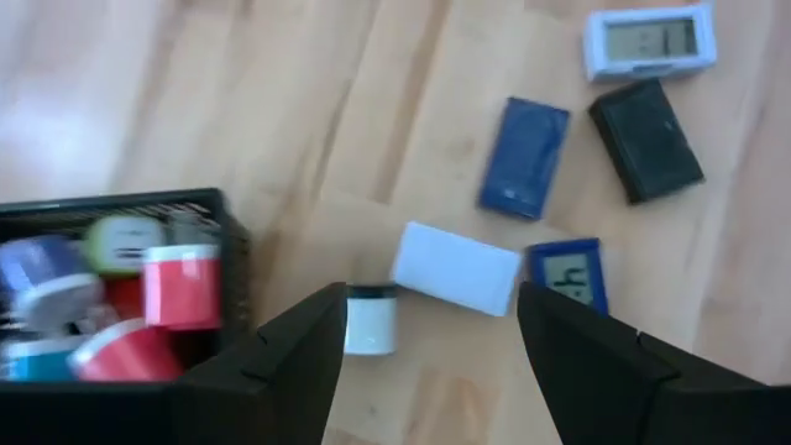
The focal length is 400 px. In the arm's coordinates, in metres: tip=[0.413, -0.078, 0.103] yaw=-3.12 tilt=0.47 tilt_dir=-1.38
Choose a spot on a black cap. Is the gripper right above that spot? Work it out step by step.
Black cap: pixel (372, 291)
Going straight down, the gripper lands at: (436, 284)
Error right in the image ≈ -0.032 m
Error up in the image ≈ -0.003 m
Image right, in the arm's axes = (cos(yaw), sin(yaw)) = (cos(-3.12), sin(-3.12)) = (-1.000, -0.022)
Image up, in the arm's axes = (-sin(yaw), cos(yaw)) = (0.022, -1.000)
Move = error right × image right + error up × image up = -0.032 × (-1.000, -0.022) + (-0.003) × (0.022, -1.000) = (0.032, 0.004) m
Goal = tip + move = (0.413, -0.078) + (0.032, 0.004) = (0.445, -0.074) m
Distance to move = √(0.032² + 0.004²) = 0.032 m
Lined up (within 0.02 m)? 0.032 ≥ 0.02, so no
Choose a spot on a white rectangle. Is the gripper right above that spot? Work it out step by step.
White rectangle: pixel (456, 268)
Going straight down, the gripper lands at: (436, 284)
Error right in the image ≈ 0.011 m
Error up in the image ≈ 0.008 m
Image right, in the arm's axes = (cos(yaw), sin(yaw)) = (cos(-3.12), sin(-3.12)) = (-1.000, -0.022)
Image up, in the arm's axes = (-sin(yaw), cos(yaw)) = (0.022, -1.000)
Move = error right × image right + error up × image up = 0.011 × (-1.000, -0.022) + 0.008 × (0.022, -1.000) = (-0.011, -0.008) m
Goal = tip + move = (0.413, -0.078) + (-0.011, -0.008) = (0.402, -0.086) m
Distance to move = √((-0.011)² + (-0.008)²) = 0.014 m
Lined up (within 0.02 m)? 0.014 < 0.02, so yes
